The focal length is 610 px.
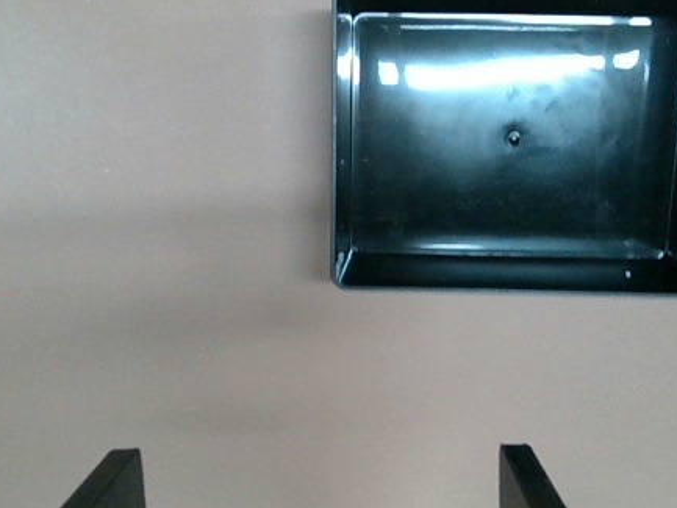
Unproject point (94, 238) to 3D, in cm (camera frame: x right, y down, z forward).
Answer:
(-23.7, -1.5, 59.6)

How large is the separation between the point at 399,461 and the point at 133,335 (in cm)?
29.7

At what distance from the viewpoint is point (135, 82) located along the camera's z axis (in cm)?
56.2

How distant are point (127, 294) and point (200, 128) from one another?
0.180 metres

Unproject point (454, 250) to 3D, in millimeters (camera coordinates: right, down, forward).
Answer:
(110, -3, 574)

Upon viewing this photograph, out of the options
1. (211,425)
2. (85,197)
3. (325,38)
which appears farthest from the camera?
(211,425)

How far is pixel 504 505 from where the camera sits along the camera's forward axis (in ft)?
0.471

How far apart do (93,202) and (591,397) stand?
52.3cm

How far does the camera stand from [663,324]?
1.875ft

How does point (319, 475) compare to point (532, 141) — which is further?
point (319, 475)

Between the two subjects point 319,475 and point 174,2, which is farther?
point 319,475

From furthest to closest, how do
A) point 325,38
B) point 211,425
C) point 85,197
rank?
1. point 211,425
2. point 85,197
3. point 325,38

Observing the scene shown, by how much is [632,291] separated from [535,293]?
0.080 metres

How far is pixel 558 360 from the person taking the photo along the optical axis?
58.7 centimetres

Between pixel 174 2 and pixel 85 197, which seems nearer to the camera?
pixel 174 2

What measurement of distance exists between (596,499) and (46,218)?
61.8cm

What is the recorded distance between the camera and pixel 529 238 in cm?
56.6

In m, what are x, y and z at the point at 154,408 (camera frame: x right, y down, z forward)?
(-0.188, 0.158, 0.629)

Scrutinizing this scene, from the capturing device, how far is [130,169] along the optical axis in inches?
22.83

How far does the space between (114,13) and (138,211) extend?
18.3cm

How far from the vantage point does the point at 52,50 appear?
22.12 inches

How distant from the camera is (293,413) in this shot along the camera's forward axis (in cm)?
61.9

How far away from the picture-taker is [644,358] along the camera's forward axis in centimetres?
58.0
